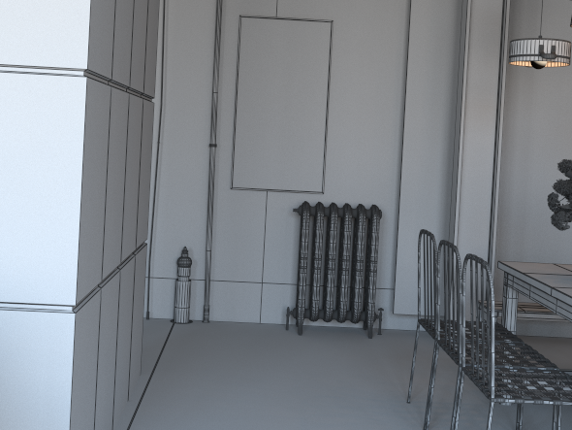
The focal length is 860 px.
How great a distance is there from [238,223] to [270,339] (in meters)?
0.96

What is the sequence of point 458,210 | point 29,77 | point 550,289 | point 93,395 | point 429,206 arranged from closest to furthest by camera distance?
point 29,77
point 93,395
point 550,289
point 458,210
point 429,206

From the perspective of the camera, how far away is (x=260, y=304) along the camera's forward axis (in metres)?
6.70

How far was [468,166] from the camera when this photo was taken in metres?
6.04

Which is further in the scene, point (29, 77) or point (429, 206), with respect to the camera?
point (429, 206)

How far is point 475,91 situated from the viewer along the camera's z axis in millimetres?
5997

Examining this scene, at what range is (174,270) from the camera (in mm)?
6650

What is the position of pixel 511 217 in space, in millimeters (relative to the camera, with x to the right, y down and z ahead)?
(1708, 20, 6543)

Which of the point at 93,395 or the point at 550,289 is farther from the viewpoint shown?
the point at 550,289

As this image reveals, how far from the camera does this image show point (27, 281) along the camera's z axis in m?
3.00

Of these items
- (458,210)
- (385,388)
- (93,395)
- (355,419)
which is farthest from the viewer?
(458,210)

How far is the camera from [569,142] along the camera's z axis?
6.51 m

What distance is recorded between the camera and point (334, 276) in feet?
22.0

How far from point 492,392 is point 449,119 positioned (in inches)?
135

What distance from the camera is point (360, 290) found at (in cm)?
637

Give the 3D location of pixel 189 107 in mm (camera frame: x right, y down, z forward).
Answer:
(-740, -825, 6548)

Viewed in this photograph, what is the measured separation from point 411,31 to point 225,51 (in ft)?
4.66

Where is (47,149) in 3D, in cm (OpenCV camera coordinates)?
(-82, -22, 296)

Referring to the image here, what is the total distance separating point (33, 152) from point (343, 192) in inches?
154

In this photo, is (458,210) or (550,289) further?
(458,210)

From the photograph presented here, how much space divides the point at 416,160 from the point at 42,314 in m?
4.00

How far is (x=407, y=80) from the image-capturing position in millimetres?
6422

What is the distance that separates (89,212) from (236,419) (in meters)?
1.68
